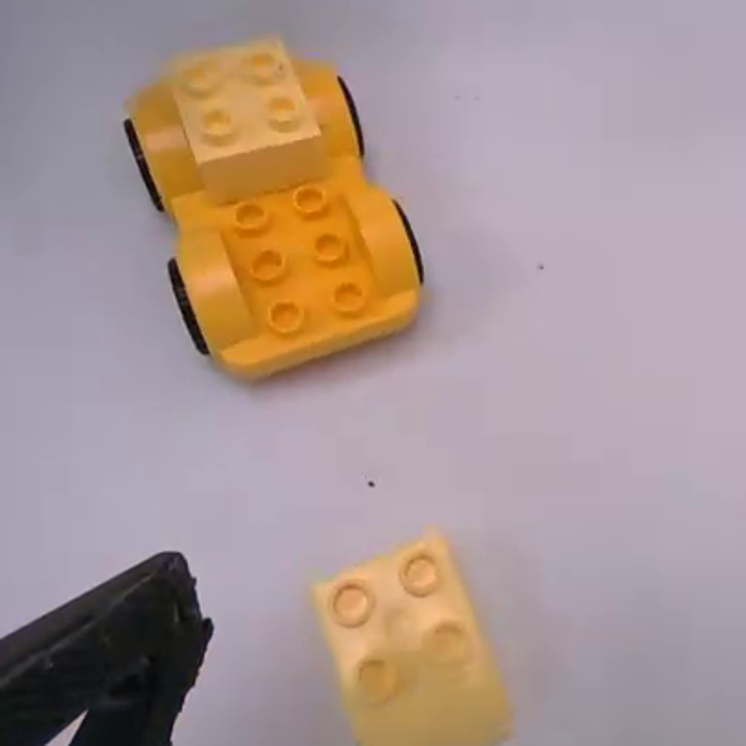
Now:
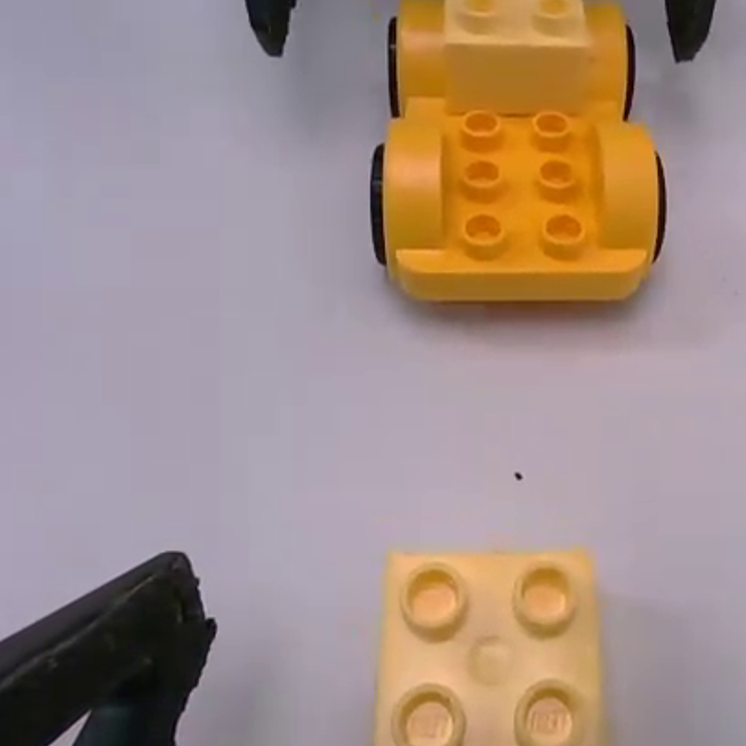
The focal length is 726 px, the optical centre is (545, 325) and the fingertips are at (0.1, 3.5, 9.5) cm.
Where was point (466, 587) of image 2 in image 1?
[368, 585]
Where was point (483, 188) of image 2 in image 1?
[272, 278]
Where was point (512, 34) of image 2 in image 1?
[252, 137]
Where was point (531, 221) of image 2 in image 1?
[320, 296]
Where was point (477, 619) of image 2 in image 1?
[382, 602]
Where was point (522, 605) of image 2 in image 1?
[407, 582]
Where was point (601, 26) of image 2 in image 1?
[319, 91]
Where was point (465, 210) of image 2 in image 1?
[264, 302]
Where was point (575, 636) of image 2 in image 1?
[447, 588]
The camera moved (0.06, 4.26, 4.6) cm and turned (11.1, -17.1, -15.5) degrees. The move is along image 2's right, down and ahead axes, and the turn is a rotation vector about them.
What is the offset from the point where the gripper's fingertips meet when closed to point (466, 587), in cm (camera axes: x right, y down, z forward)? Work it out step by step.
In image 1: (368, 585)
Lens distortion: small
With the camera's turn undone = (368, 585) rotated by (-11.1, 17.1, 15.5) degrees = (496, 709)
Parallax in y = 709 - 587 = 122 px
Pixels from centre = 709 - 325 = 384 px
Depth = (focal length * move down - pixels from centre * move ahead) / parallax = (726 * 4.26 - 384 * 4.6) / 122 = (3092.76 - 1766.4) / 122 = 1326.36 / 122 = 10.9 cm
Right of the camera = (x - centre x) * depth / focal length = (466 - 545) * 10.9 / 726 = -1.2 cm
Down from the camera = (y - centre y) * depth / focal length = (587 - 325) * 10.9 / 726 = 3.9 cm
Offset = (right, down, depth) - fingertips = (-1.2, 3.9, 10.9) - (0.1, 3.5, 9.5) = (-1.3, 0.4, 1.4) cm
Would closing now pinch that exact spot? maybe
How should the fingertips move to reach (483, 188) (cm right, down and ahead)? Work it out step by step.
In image 1: (272, 278)
Lens distortion: small
With the camera's turn undone = (272, 278) rotated by (-11.1, 17.1, 15.5) degrees = (501, 378)
Parallax in y = 378 - 188 = 190 px
Pixels from centre = 378 - 325 = 53 px
Depth = (focal length * move down - pixels from centre * move ahead) / parallax = (726 * 4.26 - 53 * 4.6) / 190 = (3092.76 - 243.8) / 190 = 2848.96 / 190 = 15.0 cm
Right of the camera = (x - centre x) * depth / focal length = (483 - 545) * 15.0 / 726 = -1.3 cm
Down from the camera = (y - centre y) * depth / focal length = (188 - 325) * 15.0 / 726 = -2.8 cm
Offset = (right, down, depth) - fingertips = (-1.3, -2.8, 15.0) - (0.1, 3.5, 9.5) = (-1.4, -6.3, 5.5) cm
Would closing now pinch that exact spot? no
